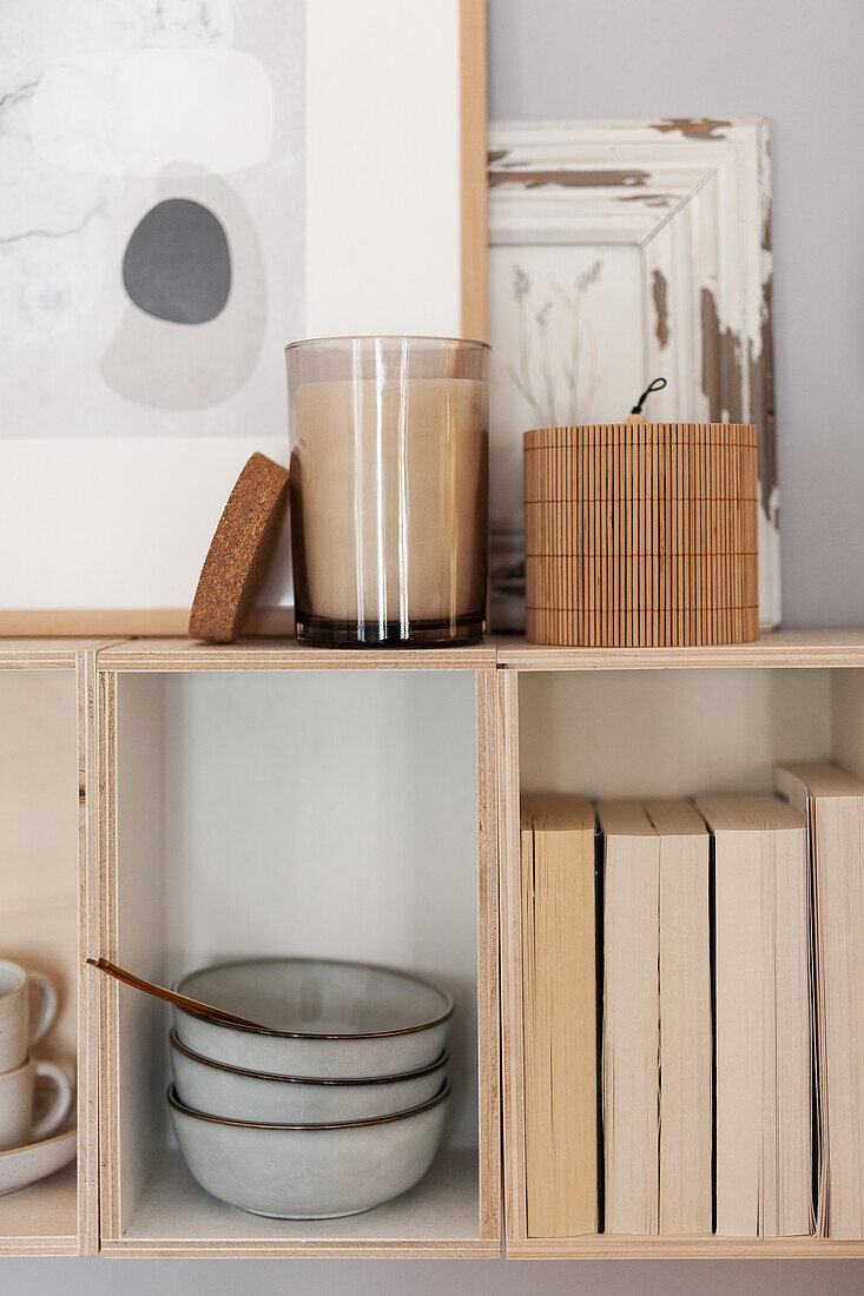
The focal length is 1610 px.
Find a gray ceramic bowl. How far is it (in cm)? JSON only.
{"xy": [310, 1161], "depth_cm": 75.5}
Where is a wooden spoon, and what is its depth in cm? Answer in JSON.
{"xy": [176, 997], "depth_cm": 77.0}
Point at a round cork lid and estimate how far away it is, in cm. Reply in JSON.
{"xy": [241, 551], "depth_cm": 76.7}
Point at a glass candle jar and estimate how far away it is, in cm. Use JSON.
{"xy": [389, 490], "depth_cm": 74.8}
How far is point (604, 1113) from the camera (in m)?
0.75
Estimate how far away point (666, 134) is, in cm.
85.5
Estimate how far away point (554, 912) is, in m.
0.75
